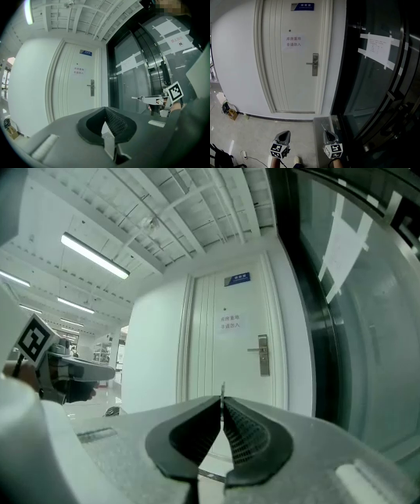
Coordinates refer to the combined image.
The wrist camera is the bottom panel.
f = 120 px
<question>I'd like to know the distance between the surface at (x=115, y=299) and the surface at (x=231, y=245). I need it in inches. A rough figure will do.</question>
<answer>147</answer>
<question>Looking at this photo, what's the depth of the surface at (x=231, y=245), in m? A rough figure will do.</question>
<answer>1.33</answer>
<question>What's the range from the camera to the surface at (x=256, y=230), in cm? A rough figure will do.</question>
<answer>114</answer>
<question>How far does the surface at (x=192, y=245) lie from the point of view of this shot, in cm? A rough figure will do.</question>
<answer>145</answer>
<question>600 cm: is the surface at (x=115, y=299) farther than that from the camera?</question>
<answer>No.</answer>
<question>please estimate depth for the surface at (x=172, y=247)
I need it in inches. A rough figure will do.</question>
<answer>64</answer>
